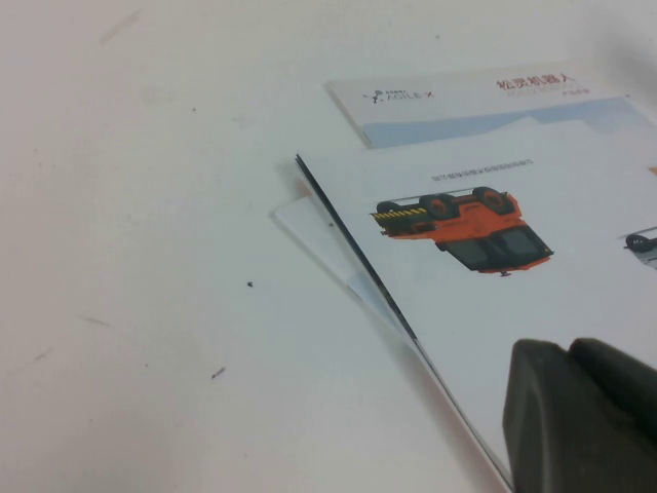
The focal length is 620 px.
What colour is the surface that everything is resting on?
Off-white
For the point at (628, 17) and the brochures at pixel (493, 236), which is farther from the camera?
point at (628, 17)
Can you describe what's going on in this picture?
A few printed sheets or brochures lie in a loose stack on a pale, slightly scuffed surface. The top one shows an upside-down picture of an orange vehicle, and one beneath it has Chinese text and a logo. A dark, blurry object, probably part of the gripper, pokes in at the bottom right.
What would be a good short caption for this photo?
Printed brochures on a scuffed pale surface
